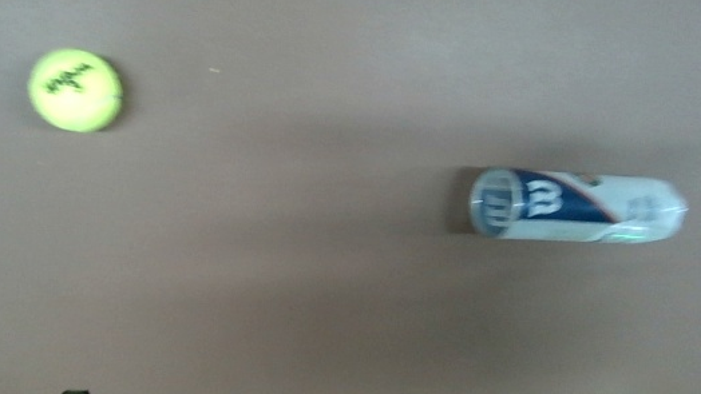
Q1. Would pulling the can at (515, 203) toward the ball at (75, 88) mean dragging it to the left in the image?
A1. Yes

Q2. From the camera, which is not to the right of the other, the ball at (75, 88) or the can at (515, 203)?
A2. The ball

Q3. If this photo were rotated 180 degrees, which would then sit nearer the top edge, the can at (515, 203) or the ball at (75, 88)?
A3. The can

